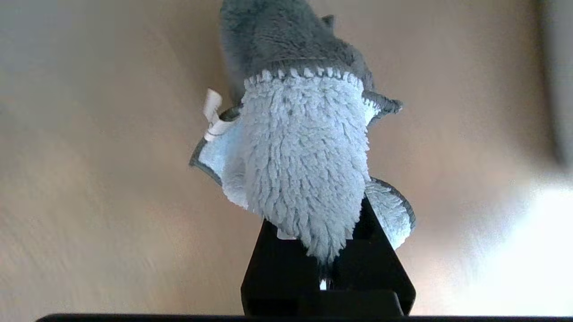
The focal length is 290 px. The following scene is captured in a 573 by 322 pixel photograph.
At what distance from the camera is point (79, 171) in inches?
9.02

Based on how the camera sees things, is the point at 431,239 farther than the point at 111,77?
Yes

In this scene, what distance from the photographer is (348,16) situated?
26.0 centimetres

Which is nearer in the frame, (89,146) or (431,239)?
(89,146)

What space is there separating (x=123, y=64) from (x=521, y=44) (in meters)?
0.359

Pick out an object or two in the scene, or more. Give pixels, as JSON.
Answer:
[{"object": "cloth", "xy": [305, 157]}]

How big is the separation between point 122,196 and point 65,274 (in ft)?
0.261

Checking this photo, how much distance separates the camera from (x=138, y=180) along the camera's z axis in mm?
234

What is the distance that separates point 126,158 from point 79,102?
0.171 feet

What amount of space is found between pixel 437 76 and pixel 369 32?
0.074 m

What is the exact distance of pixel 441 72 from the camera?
0.865ft

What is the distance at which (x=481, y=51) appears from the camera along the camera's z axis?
268 millimetres

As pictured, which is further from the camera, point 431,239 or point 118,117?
point 431,239

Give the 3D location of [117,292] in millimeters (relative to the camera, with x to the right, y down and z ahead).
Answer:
(-138, 104, 236)

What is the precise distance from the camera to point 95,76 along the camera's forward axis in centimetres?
21.5

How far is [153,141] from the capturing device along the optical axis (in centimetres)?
22.8

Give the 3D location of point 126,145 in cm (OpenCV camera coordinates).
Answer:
(-12.6, -1.5, 22.7)

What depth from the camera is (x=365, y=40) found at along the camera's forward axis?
26.3cm
